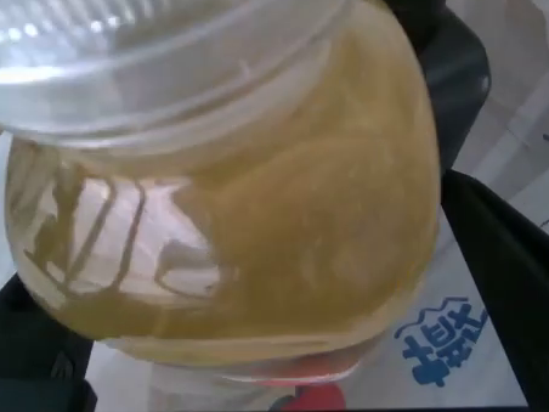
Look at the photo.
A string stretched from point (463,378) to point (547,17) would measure 7.3 in.
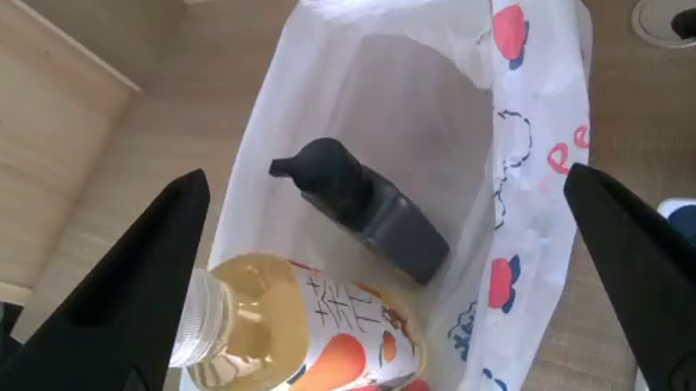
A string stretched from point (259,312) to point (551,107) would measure 6.3 in.
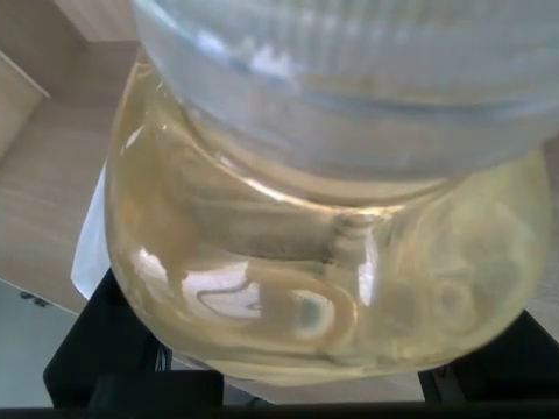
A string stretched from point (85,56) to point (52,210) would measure 13.1 in.
